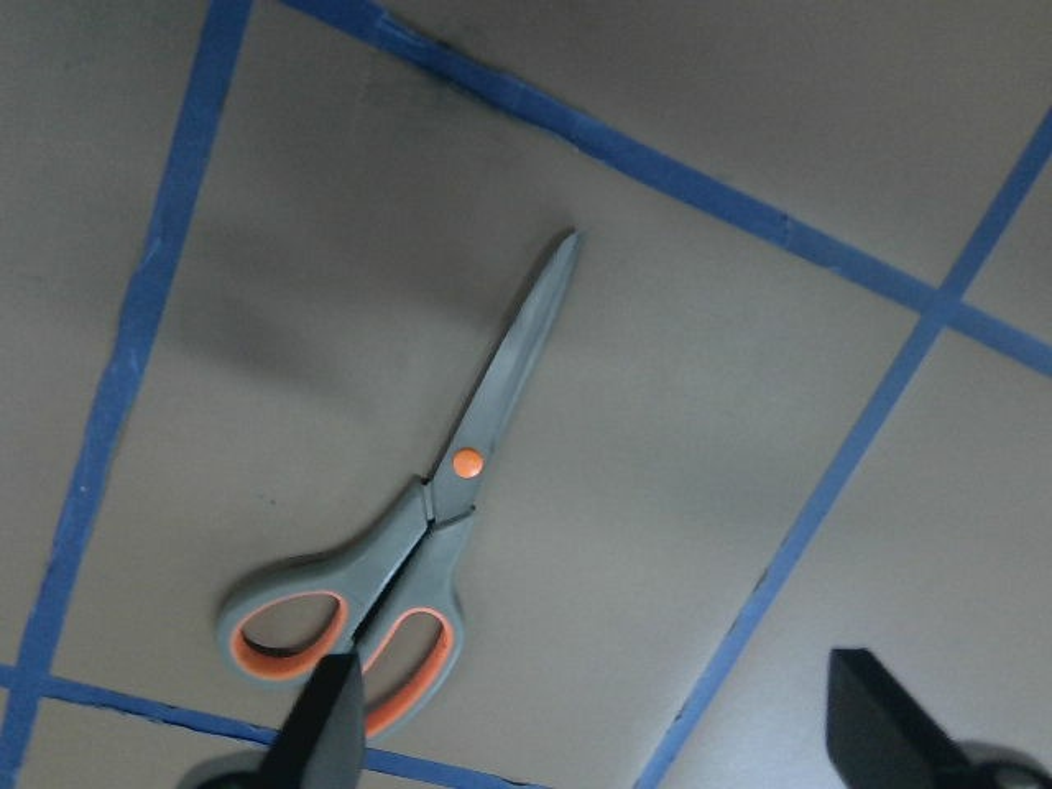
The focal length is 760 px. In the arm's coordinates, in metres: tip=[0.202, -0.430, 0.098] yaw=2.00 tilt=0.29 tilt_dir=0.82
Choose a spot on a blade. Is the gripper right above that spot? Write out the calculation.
Blade: pixel (495, 398)
Spot straight below the gripper: (531, 454)
Offset right in the image ≈ -0.012 m
Offset up in the image ≈ 0.023 m
Image right, in the arm's axes = (cos(yaw), sin(yaw)) = (cos(2.00), sin(2.00)) = (-0.416, 0.909)
Image up, in the arm's axes = (-sin(yaw), cos(yaw)) = (-0.909, -0.416)
Move = offset right * image right + offset up * image up = -0.012 * (-0.416, 0.909) + 0.023 * (-0.909, -0.416) = (-0.016, -0.020) m
Goal = tip + move = (0.202, -0.430) + (-0.016, -0.020) = (0.186, -0.450) m
Distance to move = sqrt((-0.016)^2 + (-0.020)^2) = 0.026 m
Lined up (within 0.02 m)? 0.026 >= 0.02, so no
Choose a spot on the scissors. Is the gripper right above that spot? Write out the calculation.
Scissors: pixel (392, 576)
Spot straight below the gripper: (531, 454)
Offset right in the image ≈ -0.049 m
Offset up in the image ≈ -0.037 m
Image right, in the arm's axes = (cos(yaw), sin(yaw)) = (cos(2.00), sin(2.00)) = (-0.416, 0.909)
Image up, in the arm's axes = (-sin(yaw), cos(yaw)) = (-0.909, -0.416)
Move = offset right * image right + offset up * image up = -0.049 * (-0.416, 0.909) + (-0.037) * (-0.909, -0.416) = (0.054, -0.029) m
Goal = tip + move = (0.202, -0.430) + (0.054, -0.029) = (0.256, -0.459) m
Distance to move = sqrt(0.054^2 + (-0.029)^2) = 0.061 m
Lined up (within 0.02 m)? 0.061 >= 0.02, so no
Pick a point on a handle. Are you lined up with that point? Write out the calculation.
Handle: pixel (421, 590)
Spot straight below the gripper: (531, 454)
Offset right in the image ≈ -0.040 m
Offset up in the image ≈ -0.044 m
Image right, in the arm's axes = (cos(yaw), sin(yaw)) = (cos(2.00), sin(2.00)) = (-0.416, 0.909)
Image up, in the arm's axes = (-sin(yaw), cos(yaw)) = (-0.909, -0.416)
Move = offset right * image right + offset up * image up = -0.040 * (-0.416, 0.909) + (-0.044) * (-0.909, -0.416) = (0.057, -0.018) m
Goal = tip + move = (0.202, -0.430) + (0.057, -0.018) = (0.259, -0.448) m
Distance to move = sqrt(0.057^2 + (-0.018)^2) = 0.060 m
Lined up (within 0.02 m)? 0.060 >= 0.02, so no
